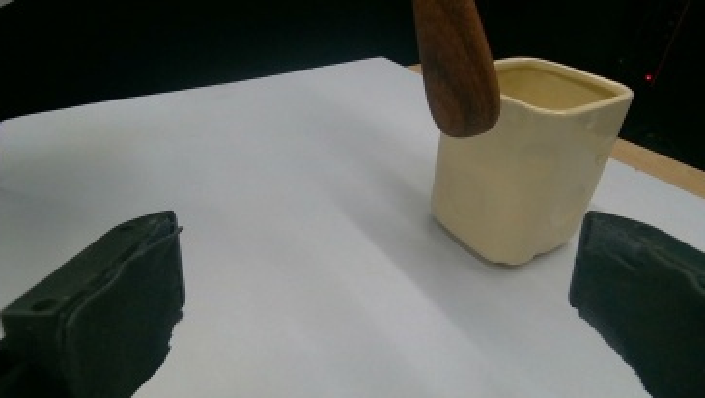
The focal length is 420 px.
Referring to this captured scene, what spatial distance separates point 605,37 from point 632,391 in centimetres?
154.6

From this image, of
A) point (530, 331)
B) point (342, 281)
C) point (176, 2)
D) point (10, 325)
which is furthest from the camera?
point (176, 2)

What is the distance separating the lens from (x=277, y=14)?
0.776 meters

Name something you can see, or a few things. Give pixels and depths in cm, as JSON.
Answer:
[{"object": "cream square ceramic cup", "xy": [526, 161], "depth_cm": 22.6}]

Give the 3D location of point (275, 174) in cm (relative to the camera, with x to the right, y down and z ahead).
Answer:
(-6.7, -2.1, 36.3)

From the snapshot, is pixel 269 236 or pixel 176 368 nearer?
pixel 176 368

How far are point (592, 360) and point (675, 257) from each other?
0.182 meters

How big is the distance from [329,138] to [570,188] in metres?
0.239

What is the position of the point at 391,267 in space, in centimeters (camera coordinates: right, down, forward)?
(2.5, 4.4, 27.2)

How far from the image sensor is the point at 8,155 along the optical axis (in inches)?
14.59

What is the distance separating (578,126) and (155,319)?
21.5cm

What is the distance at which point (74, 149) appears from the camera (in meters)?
0.385

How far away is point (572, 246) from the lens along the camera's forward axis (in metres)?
0.295

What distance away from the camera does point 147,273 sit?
75mm

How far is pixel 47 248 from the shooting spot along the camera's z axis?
27.5 centimetres

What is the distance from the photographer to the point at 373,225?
1.013ft

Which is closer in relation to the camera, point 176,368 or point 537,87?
point 176,368

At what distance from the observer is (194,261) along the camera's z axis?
0.270 metres
